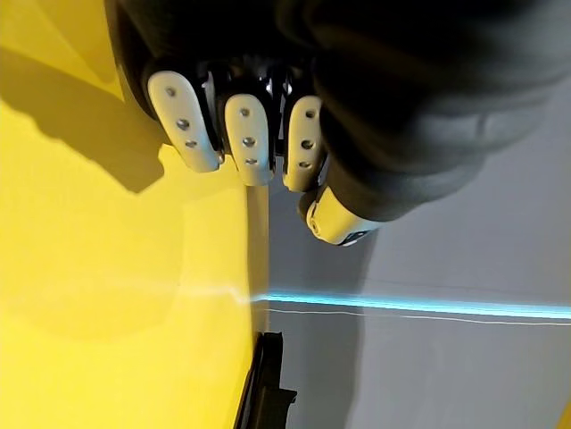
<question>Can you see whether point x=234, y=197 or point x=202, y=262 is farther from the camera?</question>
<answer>In this photo, of point x=234, y=197 and point x=202, y=262, the more distant one is point x=234, y=197.</answer>
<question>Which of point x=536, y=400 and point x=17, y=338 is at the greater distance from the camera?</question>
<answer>Seen from the camera, of point x=536, y=400 and point x=17, y=338 the further one is point x=536, y=400.</answer>
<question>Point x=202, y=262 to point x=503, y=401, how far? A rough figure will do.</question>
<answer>The vector from point x=202, y=262 to point x=503, y=401 has a length of 108 centimetres.</answer>
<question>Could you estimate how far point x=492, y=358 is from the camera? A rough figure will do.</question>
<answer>The camera is separated from point x=492, y=358 by 76 centimetres.</answer>
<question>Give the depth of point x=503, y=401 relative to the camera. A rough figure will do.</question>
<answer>From the viewpoint of this photo, point x=503, y=401 is 80 centimetres away.</answer>
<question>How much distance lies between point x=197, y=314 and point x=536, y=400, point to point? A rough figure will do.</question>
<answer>As the crow flies, point x=197, y=314 to point x=536, y=400 is 113 centimetres.</answer>
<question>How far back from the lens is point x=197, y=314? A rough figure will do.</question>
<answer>The estimated depth of point x=197, y=314 from the camera is 12 centimetres.</answer>
